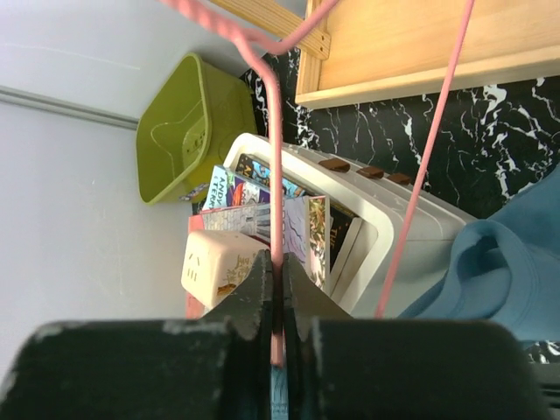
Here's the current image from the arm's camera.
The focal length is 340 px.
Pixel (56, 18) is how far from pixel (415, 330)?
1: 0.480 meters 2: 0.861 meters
2: 0.861 meters
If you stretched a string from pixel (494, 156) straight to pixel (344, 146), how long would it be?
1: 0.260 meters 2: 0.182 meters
1: 0.260 meters
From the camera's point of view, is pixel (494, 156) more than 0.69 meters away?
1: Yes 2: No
2: No
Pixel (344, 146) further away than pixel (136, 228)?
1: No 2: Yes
1: No
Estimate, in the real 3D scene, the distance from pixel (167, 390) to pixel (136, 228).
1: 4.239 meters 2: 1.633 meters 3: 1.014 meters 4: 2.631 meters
3: 1.014 meters
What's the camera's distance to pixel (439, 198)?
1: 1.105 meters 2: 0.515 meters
2: 0.515 meters
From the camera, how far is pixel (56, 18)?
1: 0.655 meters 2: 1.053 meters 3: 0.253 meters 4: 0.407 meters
1: 0.655 meters
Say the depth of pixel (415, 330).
0.034 meters
